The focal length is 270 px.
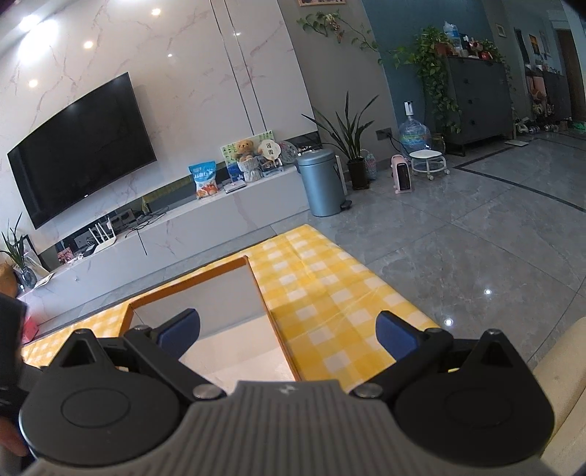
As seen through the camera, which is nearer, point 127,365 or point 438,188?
point 127,365

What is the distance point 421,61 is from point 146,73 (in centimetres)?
214.4

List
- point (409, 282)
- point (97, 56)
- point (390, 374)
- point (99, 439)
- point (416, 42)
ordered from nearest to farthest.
1. point (99, 439)
2. point (390, 374)
3. point (409, 282)
4. point (97, 56)
5. point (416, 42)

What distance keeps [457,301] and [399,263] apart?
1.082 ft

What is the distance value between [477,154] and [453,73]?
765mm

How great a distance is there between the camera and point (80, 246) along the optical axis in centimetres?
169.0

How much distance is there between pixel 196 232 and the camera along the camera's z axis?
5.571 ft

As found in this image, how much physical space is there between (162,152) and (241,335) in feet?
5.461

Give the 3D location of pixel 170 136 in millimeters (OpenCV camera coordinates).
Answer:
(-805, -750, 1627)

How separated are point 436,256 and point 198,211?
1.365 m

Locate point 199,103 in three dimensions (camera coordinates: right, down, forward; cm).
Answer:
(-60.8, -96.9, 160.2)

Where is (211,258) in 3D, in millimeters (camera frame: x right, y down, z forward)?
(-476, 67, 1646)

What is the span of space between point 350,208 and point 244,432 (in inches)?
67.35

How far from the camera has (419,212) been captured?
140.0cm

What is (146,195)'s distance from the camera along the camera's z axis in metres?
1.747

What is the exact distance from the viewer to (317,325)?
0.395 meters

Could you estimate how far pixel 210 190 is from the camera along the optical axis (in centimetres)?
179.5

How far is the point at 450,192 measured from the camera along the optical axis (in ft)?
4.925

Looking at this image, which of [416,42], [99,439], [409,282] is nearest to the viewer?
[99,439]

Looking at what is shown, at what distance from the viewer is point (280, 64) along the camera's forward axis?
1.647 m

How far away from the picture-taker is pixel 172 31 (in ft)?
4.339

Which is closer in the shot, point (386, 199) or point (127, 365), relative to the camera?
point (127, 365)
